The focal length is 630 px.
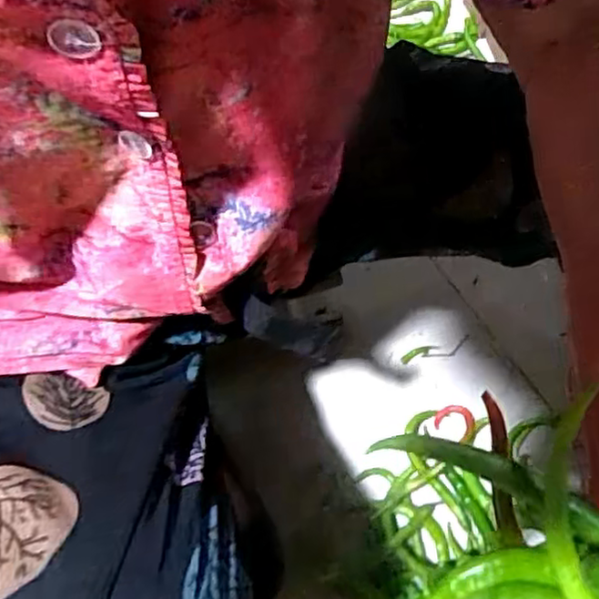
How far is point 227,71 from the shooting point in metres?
0.291

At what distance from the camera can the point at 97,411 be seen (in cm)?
41.0

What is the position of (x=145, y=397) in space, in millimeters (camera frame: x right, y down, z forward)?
(-86, 54, 433)

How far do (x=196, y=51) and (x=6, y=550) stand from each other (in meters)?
0.238

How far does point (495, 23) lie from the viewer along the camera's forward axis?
31.8cm

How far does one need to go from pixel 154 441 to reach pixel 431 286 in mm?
435

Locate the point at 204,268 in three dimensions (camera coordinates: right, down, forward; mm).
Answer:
(-48, -21, 377)

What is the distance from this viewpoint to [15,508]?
0.353 m

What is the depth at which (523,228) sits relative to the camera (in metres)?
0.382

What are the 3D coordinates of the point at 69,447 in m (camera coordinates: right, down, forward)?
(-0.111, 0.071, 0.385)

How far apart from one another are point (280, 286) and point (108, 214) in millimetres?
188

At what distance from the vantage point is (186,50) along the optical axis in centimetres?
27.9

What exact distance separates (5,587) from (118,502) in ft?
0.166

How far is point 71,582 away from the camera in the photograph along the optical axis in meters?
0.330

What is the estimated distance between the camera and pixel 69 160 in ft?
1.021

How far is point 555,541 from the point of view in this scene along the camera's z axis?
250 mm

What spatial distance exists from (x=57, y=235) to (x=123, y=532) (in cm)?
15.1

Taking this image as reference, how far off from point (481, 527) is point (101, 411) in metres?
0.429
